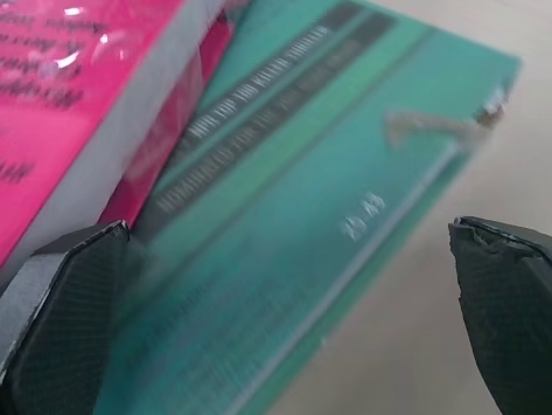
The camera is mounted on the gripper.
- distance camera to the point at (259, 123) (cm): 13
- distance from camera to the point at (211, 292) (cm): 10
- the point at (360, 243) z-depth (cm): 10
